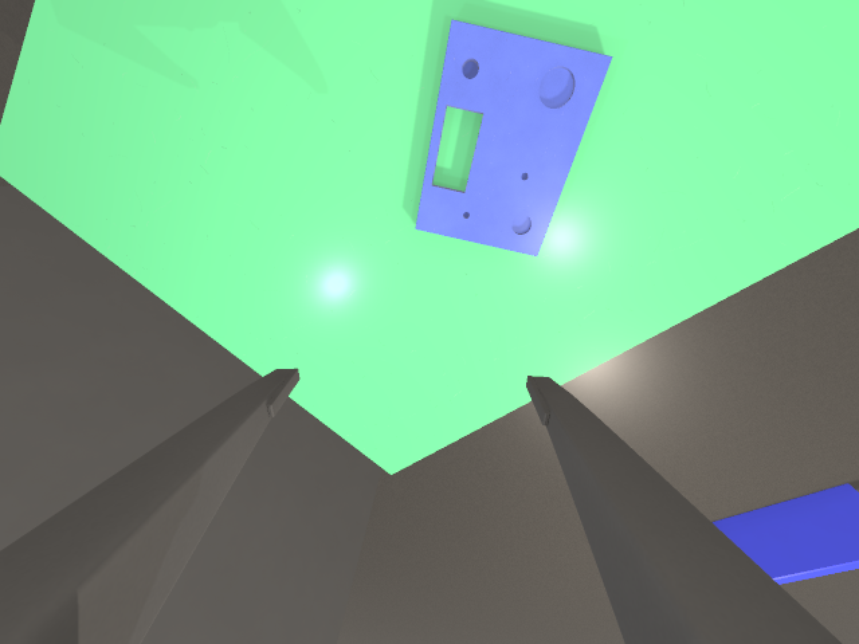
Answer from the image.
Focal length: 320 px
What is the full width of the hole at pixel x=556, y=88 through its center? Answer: about 3.1 centimeters
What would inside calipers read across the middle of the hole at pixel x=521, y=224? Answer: about 2.1 centimeters
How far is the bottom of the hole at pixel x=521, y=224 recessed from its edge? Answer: about 0.5 centimeters
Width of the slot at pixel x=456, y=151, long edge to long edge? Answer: about 3.6 centimeters
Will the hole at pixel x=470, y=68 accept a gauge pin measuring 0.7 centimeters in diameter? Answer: yes
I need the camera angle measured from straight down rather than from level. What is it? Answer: about 29 degrees
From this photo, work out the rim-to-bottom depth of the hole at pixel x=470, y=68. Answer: about 1.3 centimeters
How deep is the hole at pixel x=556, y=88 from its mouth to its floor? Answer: about 0.5 centimeters
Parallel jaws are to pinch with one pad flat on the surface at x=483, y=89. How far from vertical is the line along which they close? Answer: about 0 degrees
